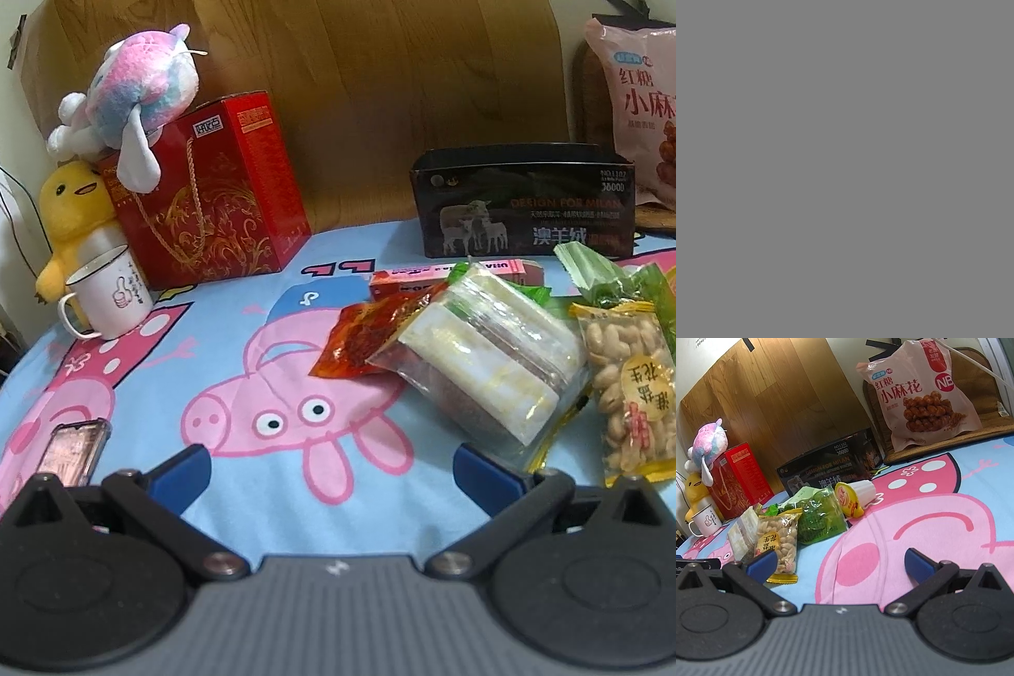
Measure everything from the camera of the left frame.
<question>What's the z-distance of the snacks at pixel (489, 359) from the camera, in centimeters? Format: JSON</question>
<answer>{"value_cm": 16.4}</answer>
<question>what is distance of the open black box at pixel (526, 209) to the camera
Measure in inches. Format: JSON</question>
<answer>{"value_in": 11.0}</answer>
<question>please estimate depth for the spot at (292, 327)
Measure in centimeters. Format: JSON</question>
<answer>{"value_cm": 30.2}</answer>
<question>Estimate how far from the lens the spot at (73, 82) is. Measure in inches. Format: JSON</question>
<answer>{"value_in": 14.7}</answer>
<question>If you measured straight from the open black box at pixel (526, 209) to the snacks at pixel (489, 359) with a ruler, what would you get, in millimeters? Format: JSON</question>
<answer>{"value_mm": 184}</answer>
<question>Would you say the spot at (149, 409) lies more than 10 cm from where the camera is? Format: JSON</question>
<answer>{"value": true}</answer>
